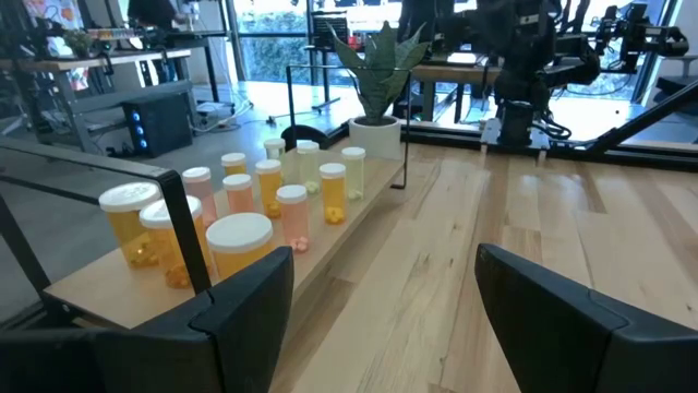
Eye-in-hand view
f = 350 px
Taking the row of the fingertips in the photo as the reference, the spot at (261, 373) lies below it.
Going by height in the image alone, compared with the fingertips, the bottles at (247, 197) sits higher.
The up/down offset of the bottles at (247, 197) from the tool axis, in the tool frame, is 5.9 cm down.
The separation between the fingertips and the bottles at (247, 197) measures 25.9 cm.
